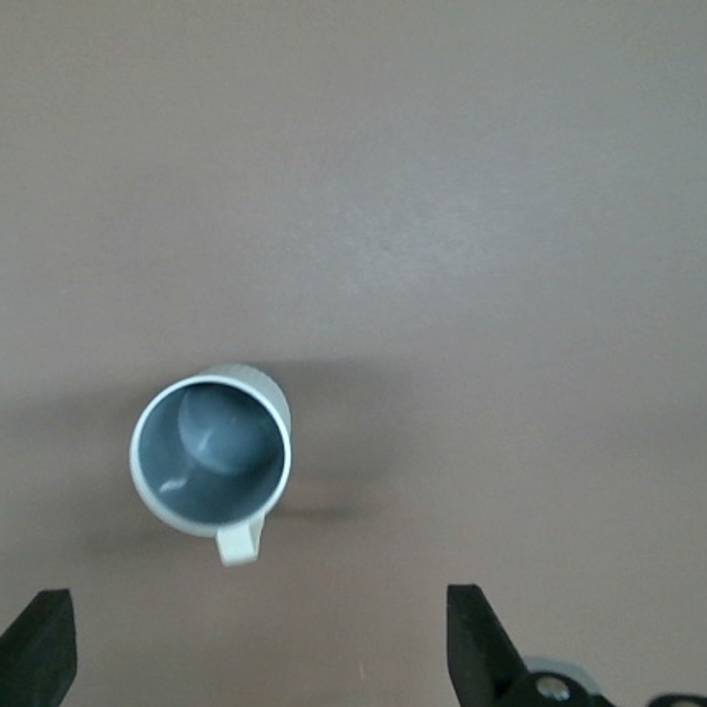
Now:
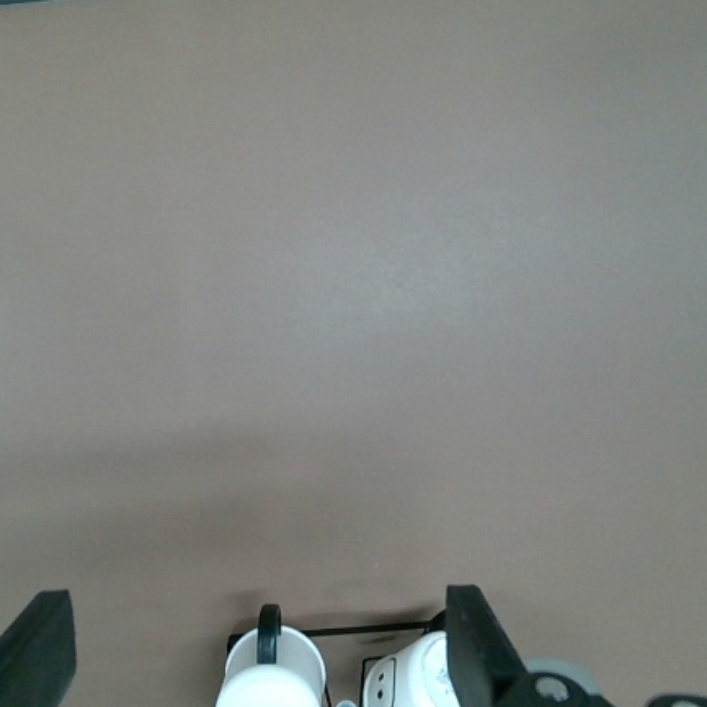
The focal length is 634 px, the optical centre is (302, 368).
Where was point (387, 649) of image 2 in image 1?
out of view
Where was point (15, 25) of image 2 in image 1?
out of view
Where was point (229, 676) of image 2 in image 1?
out of view
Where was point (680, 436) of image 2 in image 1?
out of view
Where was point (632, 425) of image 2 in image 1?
out of view
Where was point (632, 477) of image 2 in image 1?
out of view
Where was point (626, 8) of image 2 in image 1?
out of view
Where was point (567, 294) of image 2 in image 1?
[646, 258]
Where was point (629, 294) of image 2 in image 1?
out of view
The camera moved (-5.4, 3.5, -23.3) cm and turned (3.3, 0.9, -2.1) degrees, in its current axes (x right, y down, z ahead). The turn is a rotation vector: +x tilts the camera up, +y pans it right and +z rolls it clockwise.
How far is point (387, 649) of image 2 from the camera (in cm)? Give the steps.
Same point in image 1: out of view, so can't triangulate
Depth ≈ 66.0 cm
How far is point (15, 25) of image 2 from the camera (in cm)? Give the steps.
Same point in image 1: out of view, so can't triangulate
Depth ≈ 62.5 cm
